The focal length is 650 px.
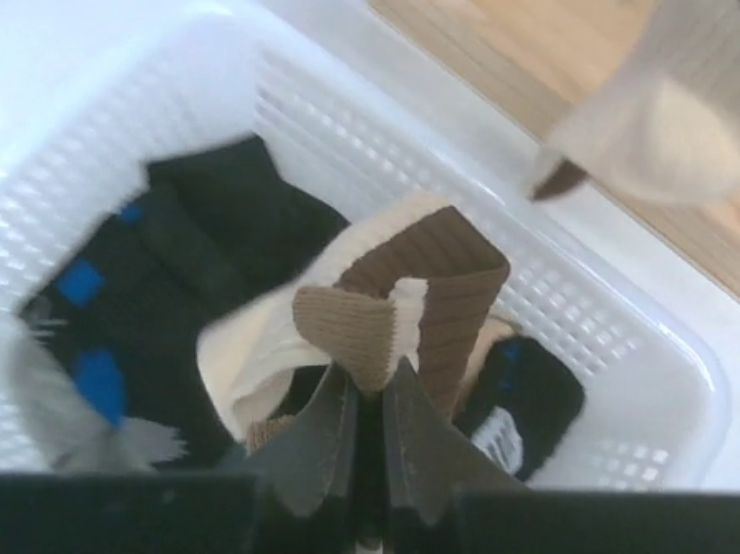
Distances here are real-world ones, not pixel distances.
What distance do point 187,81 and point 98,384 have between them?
16.8 centimetres

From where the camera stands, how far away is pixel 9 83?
425mm

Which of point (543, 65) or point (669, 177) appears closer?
point (669, 177)

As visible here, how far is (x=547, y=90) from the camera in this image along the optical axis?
0.412 meters

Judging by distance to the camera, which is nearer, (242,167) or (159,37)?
(159,37)

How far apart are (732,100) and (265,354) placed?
18.0 centimetres

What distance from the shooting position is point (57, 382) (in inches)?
13.35

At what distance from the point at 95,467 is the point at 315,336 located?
24.5 cm

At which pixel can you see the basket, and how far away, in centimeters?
[638, 323], 31.1 centimeters

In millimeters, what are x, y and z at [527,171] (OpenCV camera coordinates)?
(108, -74, 444)

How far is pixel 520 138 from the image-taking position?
0.452 m

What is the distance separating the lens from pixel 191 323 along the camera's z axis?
0.328 m

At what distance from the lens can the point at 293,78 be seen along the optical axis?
13.62 inches

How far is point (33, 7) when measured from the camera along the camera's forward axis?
0.444 meters

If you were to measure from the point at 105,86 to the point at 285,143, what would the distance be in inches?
4.17

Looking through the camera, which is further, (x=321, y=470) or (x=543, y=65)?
(x=543, y=65)

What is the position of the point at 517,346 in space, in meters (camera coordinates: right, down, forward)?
(0.081, 0.037, 0.352)

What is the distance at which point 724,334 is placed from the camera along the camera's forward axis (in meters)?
0.427
